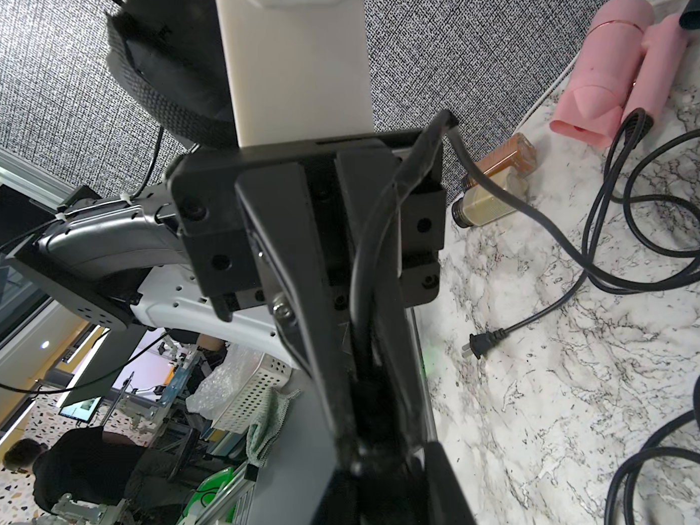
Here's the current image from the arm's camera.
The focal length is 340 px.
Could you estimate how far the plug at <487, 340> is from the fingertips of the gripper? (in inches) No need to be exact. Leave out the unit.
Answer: 12
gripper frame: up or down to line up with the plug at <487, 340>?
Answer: down
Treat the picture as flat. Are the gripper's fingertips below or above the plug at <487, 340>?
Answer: below
